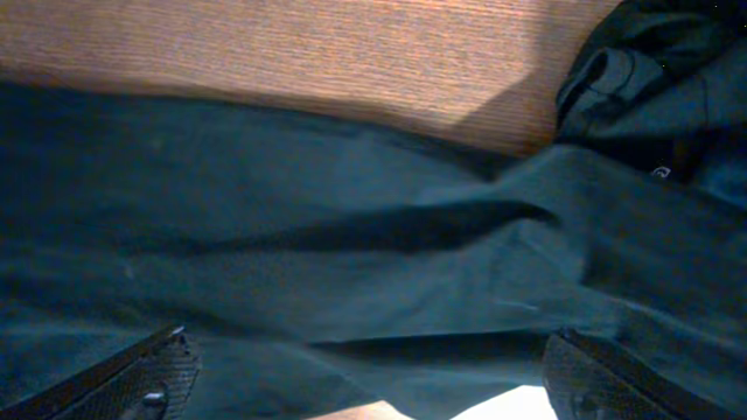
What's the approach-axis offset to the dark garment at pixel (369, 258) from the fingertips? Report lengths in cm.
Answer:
16.6
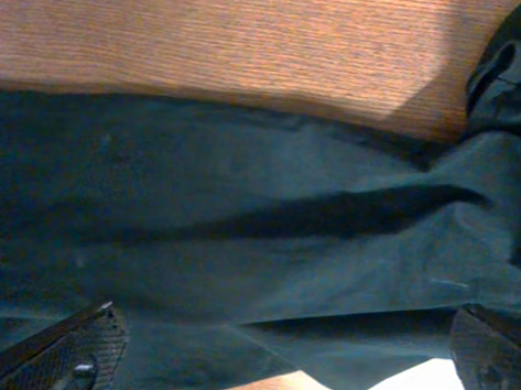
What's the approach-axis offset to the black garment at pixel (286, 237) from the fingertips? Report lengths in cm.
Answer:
17.1
